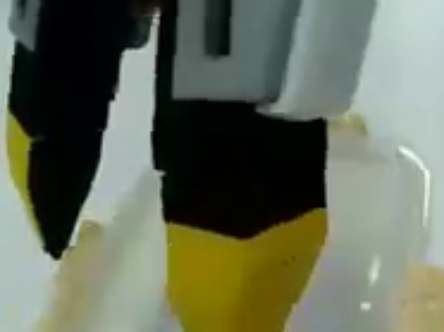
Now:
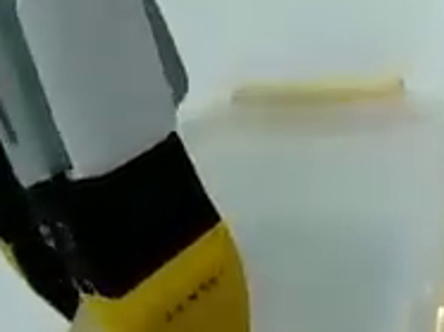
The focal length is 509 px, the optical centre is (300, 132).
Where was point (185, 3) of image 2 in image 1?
hidden
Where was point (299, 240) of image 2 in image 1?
hidden
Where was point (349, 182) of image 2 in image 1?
hidden
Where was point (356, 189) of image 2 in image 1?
hidden
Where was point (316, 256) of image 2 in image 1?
hidden
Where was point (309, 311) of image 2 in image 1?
hidden
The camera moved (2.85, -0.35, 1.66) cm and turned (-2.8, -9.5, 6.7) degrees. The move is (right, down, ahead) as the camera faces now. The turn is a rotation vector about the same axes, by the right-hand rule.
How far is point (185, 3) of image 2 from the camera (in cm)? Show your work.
Same point in image 1: hidden, so can't triangulate
Depth ≈ 40.4 cm
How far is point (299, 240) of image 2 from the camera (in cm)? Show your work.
Same point in image 1: hidden, so can't triangulate
Depth ≈ 22.1 cm
